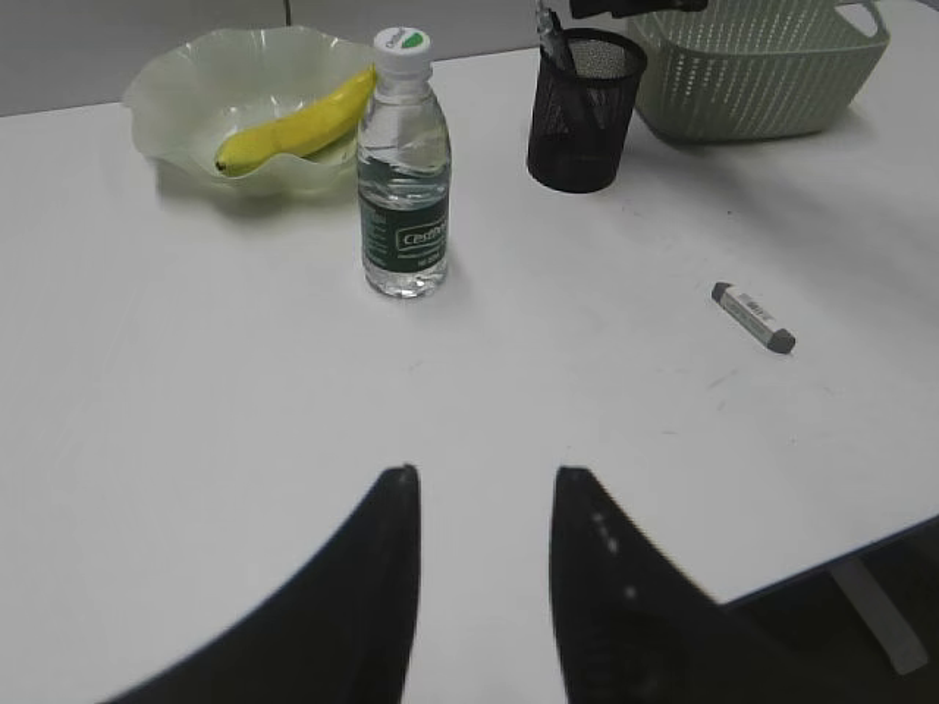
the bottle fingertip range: 12.8 in
